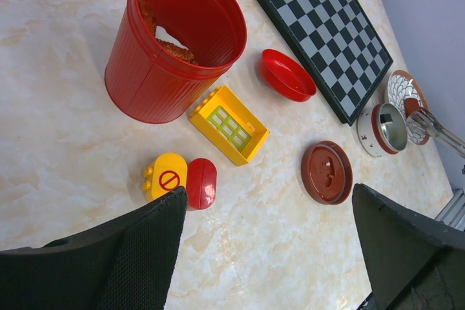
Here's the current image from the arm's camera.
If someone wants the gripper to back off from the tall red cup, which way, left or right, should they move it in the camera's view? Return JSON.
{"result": "right"}
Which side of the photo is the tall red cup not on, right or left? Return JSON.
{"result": "right"}
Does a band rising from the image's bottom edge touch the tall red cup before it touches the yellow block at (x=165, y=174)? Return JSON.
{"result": "no"}
